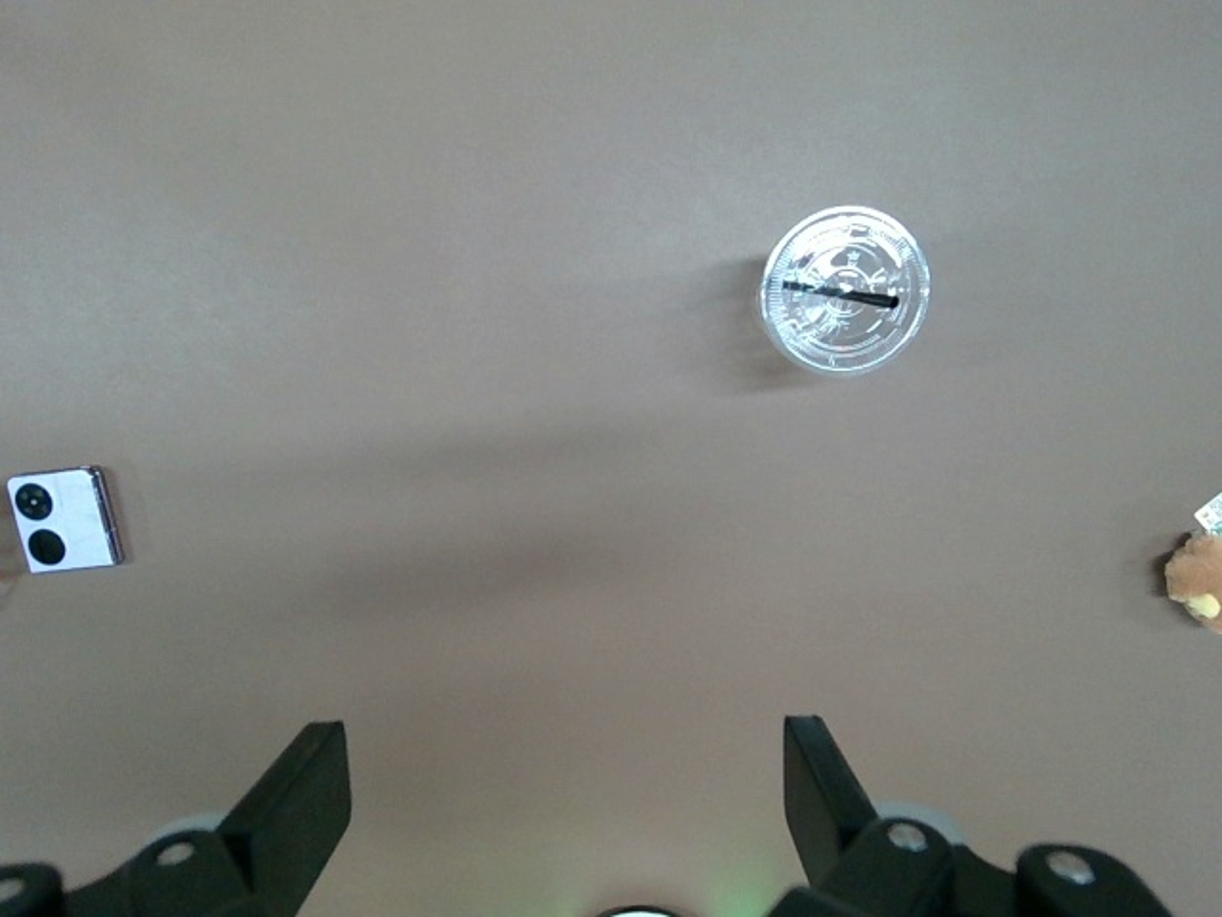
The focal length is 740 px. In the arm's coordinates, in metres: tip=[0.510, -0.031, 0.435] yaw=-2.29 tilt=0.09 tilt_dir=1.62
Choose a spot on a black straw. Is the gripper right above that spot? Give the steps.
Black straw: at (848, 295)
Where the gripper would land: (633, 436)
Error right in the image ≈ 0.131 m
Error up in the image ≈ 0.104 m
Image right, in the arm's axes = (cos(yaw), sin(yaw)) = (cos(-2.29), sin(-2.29)) = (-0.659, -0.752)
Image up, in the arm's axes = (-sin(yaw), cos(yaw)) = (0.752, -0.659)
Move = error right × image right + error up × image up = 0.131 × (-0.659, -0.752) + 0.104 × (0.752, -0.659) = (-0.008, -0.167) m
New position = tip + move = (0.510, -0.031) + (-0.008, -0.167) = (0.502, -0.198) m
Length of the move = √((-0.008)² + (-0.167)²) = 0.167 m
Lined up (within 0.02 m)? 0.167 ≥ 0.02, so no
